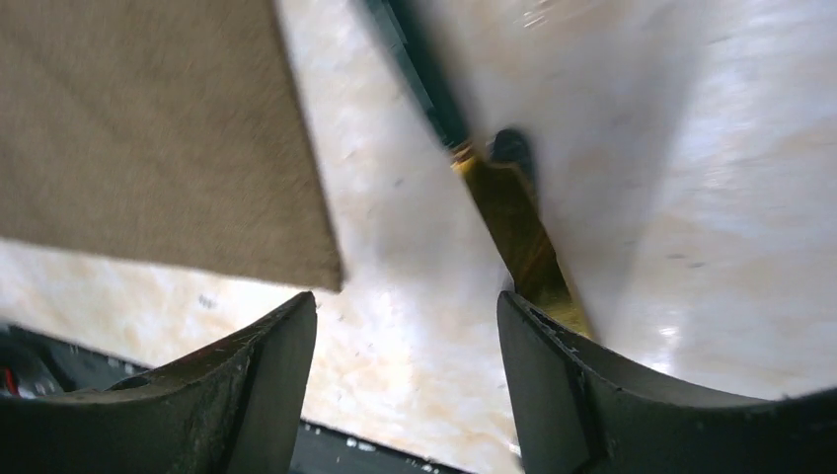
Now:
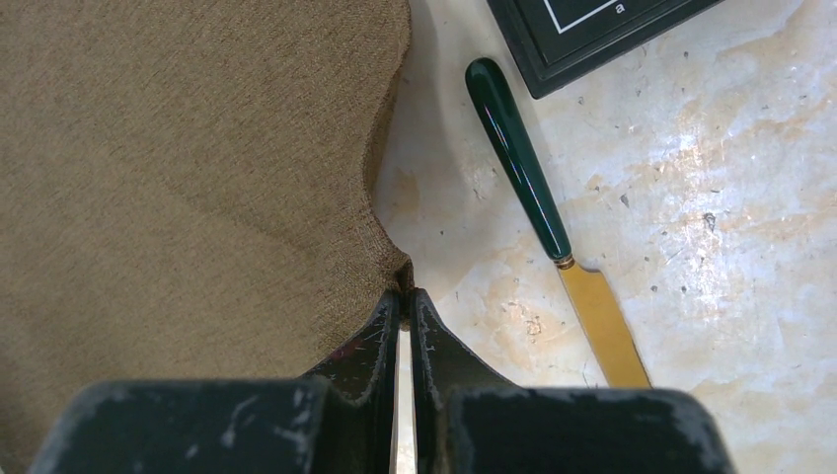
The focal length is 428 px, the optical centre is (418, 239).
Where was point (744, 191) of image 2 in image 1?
out of view
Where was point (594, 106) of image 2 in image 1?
out of view
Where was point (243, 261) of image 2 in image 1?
out of view
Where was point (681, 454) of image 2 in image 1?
on the gripper
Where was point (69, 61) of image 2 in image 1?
out of view
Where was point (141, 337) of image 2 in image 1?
out of view
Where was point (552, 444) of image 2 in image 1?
on the gripper
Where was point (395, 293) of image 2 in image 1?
on the gripper
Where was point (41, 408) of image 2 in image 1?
out of view
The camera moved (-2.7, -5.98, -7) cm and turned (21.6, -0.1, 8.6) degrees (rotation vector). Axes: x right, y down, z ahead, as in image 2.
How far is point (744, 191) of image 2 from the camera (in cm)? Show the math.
In image 1: out of view, so can't triangulate
Depth: about 14.9 cm
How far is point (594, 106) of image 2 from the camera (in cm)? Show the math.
In image 1: out of view, so can't triangulate
Depth: about 15.8 cm
